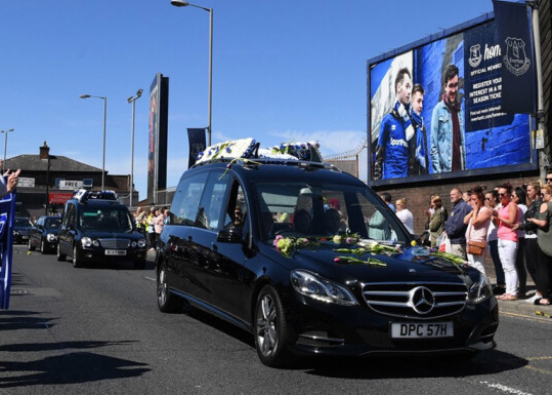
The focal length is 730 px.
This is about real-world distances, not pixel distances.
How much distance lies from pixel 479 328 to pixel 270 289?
1.73 meters

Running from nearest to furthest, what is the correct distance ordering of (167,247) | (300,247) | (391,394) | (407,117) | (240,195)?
(391,394) → (300,247) → (240,195) → (167,247) → (407,117)

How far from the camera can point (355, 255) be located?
6109mm

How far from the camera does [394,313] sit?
18.4 ft

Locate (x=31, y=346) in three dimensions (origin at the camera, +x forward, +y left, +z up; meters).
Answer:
(7.19, 2.39, -1.45)

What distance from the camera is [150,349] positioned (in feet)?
23.1

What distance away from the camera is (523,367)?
638 cm

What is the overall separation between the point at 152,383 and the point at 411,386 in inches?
77.3

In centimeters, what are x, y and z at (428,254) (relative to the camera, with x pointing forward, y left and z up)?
(649, -135, -51)

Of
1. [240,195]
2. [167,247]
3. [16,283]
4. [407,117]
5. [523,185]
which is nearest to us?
[240,195]

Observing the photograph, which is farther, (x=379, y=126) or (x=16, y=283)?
(x=379, y=126)

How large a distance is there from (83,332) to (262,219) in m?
2.60

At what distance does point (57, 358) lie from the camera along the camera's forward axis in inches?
258

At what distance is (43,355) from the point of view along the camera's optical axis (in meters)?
6.71

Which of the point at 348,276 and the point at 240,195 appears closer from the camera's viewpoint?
the point at 348,276

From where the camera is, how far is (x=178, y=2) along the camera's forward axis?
1139 inches

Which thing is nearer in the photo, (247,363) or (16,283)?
(247,363)

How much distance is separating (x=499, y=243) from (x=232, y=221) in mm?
6358

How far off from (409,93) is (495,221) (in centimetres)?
1052

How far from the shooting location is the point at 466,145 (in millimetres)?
19721

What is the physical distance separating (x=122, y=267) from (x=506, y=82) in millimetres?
11152

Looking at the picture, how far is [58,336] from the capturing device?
7.85 m

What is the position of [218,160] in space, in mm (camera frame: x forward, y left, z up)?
(8713, 682, 438)
